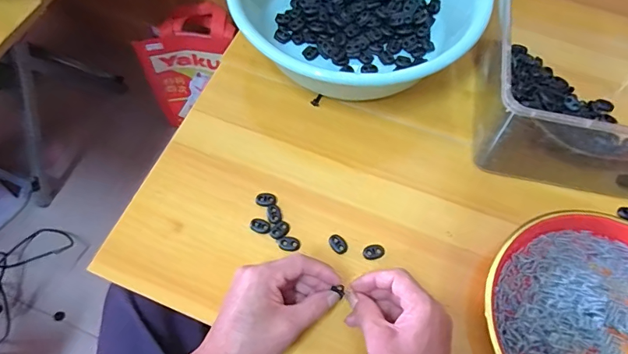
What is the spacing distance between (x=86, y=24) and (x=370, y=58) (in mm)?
669

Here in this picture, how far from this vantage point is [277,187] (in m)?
0.491

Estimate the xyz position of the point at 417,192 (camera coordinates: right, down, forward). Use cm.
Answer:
(11.3, 1.8, 47.8)

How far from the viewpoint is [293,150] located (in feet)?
1.688

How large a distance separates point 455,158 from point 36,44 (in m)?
0.834

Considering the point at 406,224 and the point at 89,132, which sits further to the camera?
the point at 89,132

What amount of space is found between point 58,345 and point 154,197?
1.968 ft

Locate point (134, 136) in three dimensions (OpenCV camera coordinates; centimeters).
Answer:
(-48.2, -11.0, 117.0)

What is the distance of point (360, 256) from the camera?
17.86 inches

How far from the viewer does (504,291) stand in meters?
0.433

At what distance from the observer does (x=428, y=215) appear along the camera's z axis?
0.467m

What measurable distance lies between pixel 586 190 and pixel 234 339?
1.353 ft

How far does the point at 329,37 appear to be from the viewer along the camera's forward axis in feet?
1.871

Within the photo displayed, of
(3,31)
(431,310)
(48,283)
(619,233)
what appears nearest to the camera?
(431,310)

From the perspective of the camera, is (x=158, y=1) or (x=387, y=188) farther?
(x=158, y=1)

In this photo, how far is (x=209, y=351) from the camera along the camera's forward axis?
366mm

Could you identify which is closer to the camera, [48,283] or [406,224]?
[406,224]

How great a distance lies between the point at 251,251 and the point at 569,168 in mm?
338

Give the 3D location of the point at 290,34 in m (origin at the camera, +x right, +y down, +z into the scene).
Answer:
(-0.032, -0.189, 0.579)

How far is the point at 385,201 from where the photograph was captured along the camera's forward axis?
18.79 inches

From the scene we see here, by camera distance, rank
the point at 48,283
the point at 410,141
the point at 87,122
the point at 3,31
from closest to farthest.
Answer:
the point at 410,141, the point at 3,31, the point at 48,283, the point at 87,122

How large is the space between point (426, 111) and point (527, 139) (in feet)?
0.498

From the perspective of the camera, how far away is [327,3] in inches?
23.06
